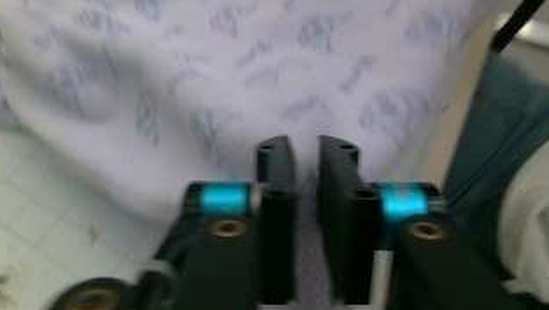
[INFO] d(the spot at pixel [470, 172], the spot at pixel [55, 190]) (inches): 12.7
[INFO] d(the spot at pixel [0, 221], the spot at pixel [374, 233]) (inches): 8.6
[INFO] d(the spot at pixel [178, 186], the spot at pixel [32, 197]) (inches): 4.2
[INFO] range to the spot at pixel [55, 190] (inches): 8.7
